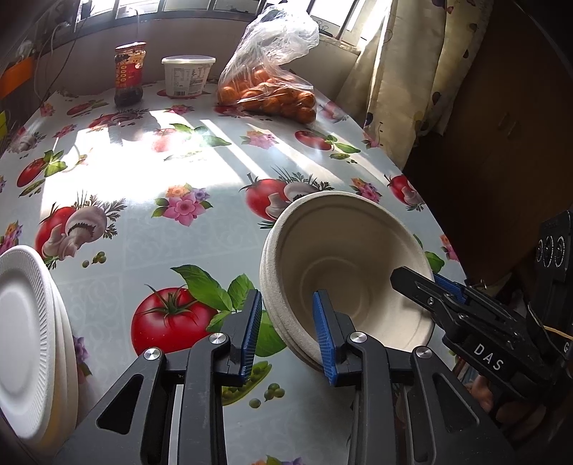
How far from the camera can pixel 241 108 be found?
1.225 feet

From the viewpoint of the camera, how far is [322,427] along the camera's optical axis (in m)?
0.113

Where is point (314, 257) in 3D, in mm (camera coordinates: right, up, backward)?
(23, -13, -170)

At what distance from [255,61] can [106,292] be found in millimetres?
438

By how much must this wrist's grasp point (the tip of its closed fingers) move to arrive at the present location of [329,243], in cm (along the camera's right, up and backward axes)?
(3.5, 3.2, -4.2)

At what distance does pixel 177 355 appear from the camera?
2.76 inches

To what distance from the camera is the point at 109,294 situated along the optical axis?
0.125m

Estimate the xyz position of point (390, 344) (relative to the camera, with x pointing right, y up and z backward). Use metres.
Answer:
(0.075, -0.074, -0.130)

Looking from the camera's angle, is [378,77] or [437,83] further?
[437,83]

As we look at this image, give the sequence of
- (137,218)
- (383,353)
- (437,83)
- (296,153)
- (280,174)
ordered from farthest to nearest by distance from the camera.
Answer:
(437,83) → (296,153) → (280,174) → (137,218) → (383,353)

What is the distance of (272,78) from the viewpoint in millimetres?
356

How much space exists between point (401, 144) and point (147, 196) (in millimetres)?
584

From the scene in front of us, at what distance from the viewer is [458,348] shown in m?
0.072

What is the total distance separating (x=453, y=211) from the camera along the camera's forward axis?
30.24 inches

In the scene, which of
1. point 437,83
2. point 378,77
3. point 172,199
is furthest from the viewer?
point 437,83

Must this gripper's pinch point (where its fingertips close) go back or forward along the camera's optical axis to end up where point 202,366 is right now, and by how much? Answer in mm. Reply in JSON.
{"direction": "back", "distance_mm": 69}

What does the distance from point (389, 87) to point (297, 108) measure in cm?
28.8

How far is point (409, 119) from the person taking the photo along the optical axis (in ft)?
1.463

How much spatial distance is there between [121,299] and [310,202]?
0.158 m

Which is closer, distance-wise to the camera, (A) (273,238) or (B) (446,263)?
(A) (273,238)

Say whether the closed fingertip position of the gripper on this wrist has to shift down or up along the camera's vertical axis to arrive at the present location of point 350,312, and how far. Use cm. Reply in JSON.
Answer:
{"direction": "down", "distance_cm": 2.5}

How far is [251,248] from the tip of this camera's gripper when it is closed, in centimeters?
7.2

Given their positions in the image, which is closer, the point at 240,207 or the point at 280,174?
the point at 240,207

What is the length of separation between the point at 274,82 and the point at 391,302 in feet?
1.395

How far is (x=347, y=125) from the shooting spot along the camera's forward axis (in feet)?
1.357

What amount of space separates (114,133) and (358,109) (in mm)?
707

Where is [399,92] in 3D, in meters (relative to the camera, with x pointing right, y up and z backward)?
(0.297, 0.382, -0.417)
